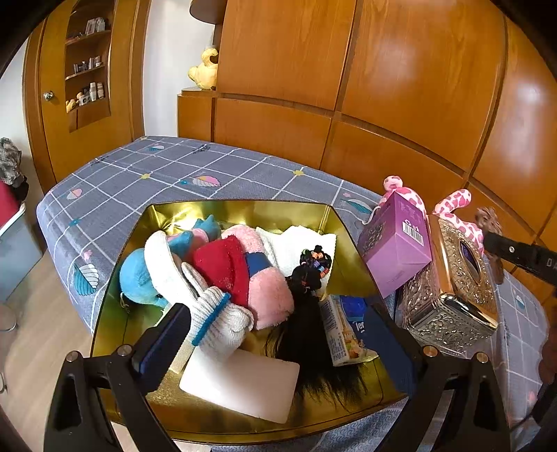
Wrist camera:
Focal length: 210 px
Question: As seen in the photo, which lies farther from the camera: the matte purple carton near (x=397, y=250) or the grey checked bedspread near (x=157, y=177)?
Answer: the grey checked bedspread

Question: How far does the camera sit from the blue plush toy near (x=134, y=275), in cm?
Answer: 16.3 centimeters

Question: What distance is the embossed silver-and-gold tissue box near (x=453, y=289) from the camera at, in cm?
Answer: 15.1 centimeters

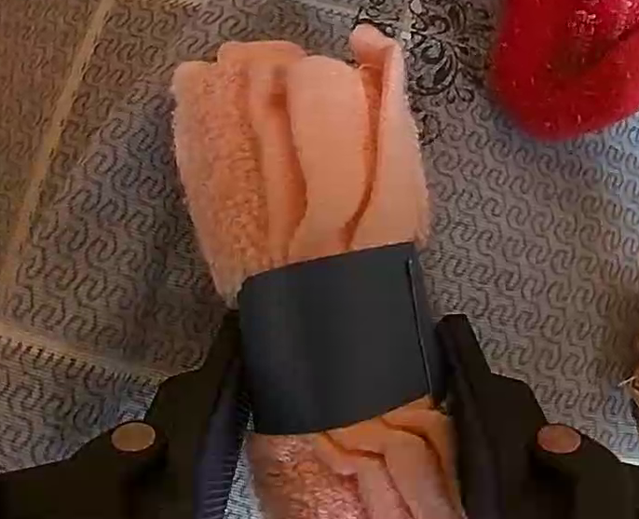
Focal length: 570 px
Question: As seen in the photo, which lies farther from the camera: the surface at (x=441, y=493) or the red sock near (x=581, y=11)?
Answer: the red sock near (x=581, y=11)

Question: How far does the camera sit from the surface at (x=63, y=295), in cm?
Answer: 11.6 centimeters

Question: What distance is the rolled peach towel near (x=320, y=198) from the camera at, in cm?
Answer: 10.0 centimeters

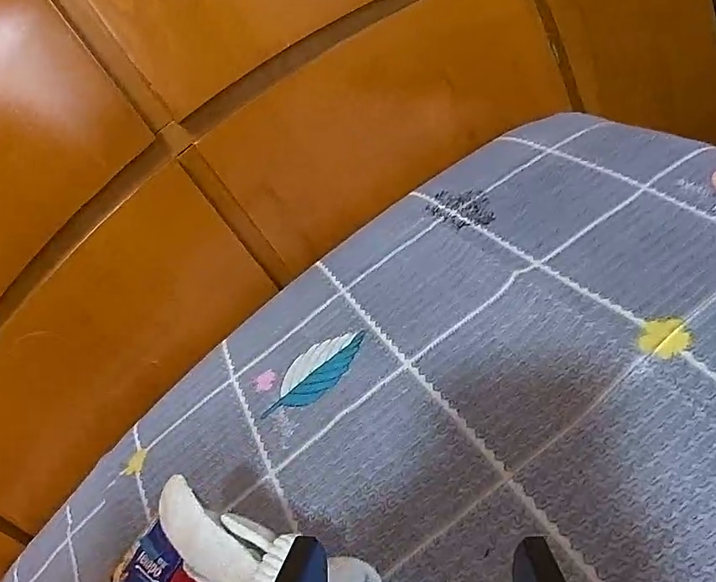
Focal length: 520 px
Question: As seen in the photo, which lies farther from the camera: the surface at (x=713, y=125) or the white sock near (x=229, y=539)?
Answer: the surface at (x=713, y=125)

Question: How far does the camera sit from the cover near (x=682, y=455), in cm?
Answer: 17.7 centimeters

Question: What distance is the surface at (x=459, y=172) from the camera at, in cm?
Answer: 45.0 centimeters

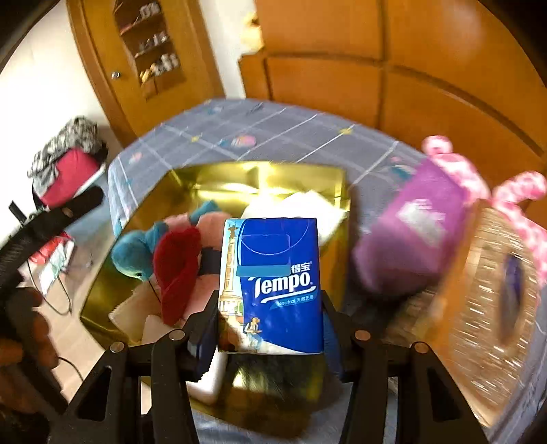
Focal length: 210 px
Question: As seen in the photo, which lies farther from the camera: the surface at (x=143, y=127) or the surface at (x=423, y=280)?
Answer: the surface at (x=143, y=127)

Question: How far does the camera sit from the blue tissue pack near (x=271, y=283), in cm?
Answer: 10.2 centimeters

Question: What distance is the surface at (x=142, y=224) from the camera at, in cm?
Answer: 27.7 centimeters

